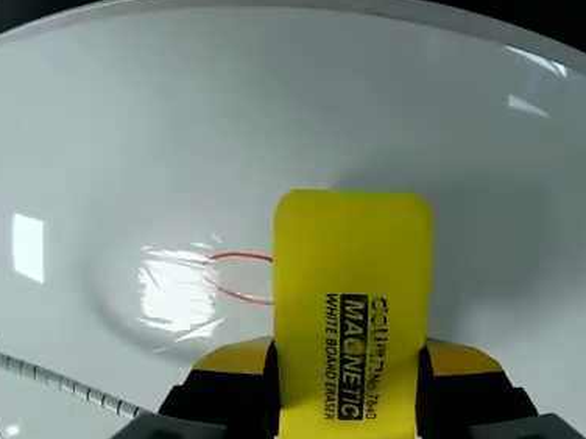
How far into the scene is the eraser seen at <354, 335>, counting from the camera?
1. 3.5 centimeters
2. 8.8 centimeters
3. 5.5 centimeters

2.

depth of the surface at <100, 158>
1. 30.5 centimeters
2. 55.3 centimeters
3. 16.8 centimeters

3.

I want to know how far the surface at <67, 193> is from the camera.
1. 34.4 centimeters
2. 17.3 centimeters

2.

